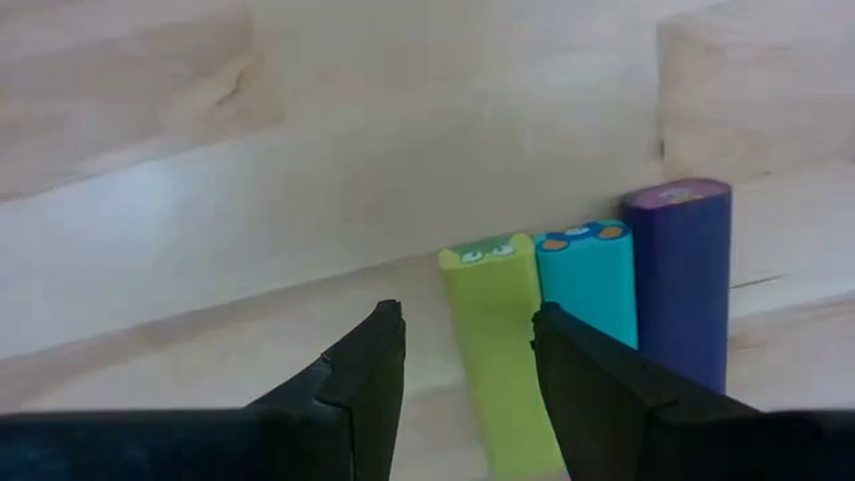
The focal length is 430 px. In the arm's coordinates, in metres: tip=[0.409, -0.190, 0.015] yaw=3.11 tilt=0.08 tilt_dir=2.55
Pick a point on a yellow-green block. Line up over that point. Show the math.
Yellow-green block: at (497, 349)
Going straight down, the gripper lands at: (469, 312)
Error right in the picture ≈ 0.007 m
Error up in the picture ≈ -0.012 m
Picture right, in the arm's axes = (cos(yaw), sin(yaw)) = (cos(3.11), sin(3.11)) = (-1.000, 0.032)
Picture up, in the arm's axes = (-sin(yaw), cos(yaw)) = (-0.032, -1.000)
Move = error right * picture right + error up * picture up = 0.007 * (-1.000, 0.032) + (-0.012) * (-0.032, -1.000) = (-0.007, 0.012) m
Goal = tip + move = (0.409, -0.190) + (-0.007, 0.012) = (0.402, -0.178) m
Length of the move = sqrt((-0.007)^2 + 0.012^2) = 0.014 m
Lined up already (within 0.02 m)? 0.014 < 0.02, so yes
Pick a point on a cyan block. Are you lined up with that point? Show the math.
Cyan block: at (588, 279)
Going straight down, the gripper lands at: (469, 312)
Error right in the picture ≈ 0.031 m
Error up in the picture ≈ 0.008 m
Picture right, in the arm's axes = (cos(yaw), sin(yaw)) = (cos(3.11), sin(3.11)) = (-1.000, 0.032)
Picture up, in the arm's axes = (-sin(yaw), cos(yaw)) = (-0.032, -1.000)
Move = error right * picture right + error up * picture up = 0.031 * (-1.000, 0.032) + 0.008 * (-0.032, -1.000) = (-0.031, -0.007) m
Goal = tip + move = (0.409, -0.190) + (-0.031, -0.007) = (0.378, -0.197) m
Length of the move = sqrt((-0.031)^2 + (-0.007)^2) = 0.032 m
Lined up (within 0.02 m)? 0.032 >= 0.02, so no
